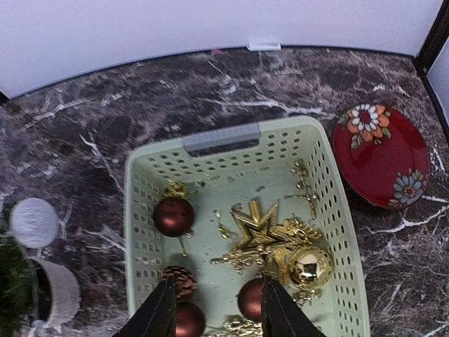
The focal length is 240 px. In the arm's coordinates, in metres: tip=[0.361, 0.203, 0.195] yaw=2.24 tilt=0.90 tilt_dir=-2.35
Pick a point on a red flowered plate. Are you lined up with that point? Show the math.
Red flowered plate: at (381, 152)
Where the gripper would land if it went straight down: (244, 280)
Gap right in the picture ≈ 0.199 m
Gap up in the picture ≈ 0.145 m
Picture right, in the arm's axes = (cos(yaw), sin(yaw)) = (cos(2.24), sin(2.24)) = (-0.620, 0.784)
Picture up, in the arm's axes = (-sin(yaw), cos(yaw)) = (-0.784, -0.620)
Move = gap right * picture right + gap up * picture up = 0.199 * (-0.620, 0.784) + 0.145 * (-0.784, -0.620) = (-0.237, 0.066) m
New position = tip + move = (0.361, 0.203) + (-0.237, 0.066) = (0.124, 0.269) m
Distance to move = sqrt((-0.237)^2 + 0.066^2) = 0.246 m
Lined up (within 0.02 m)? 0.246 >= 0.02, so no
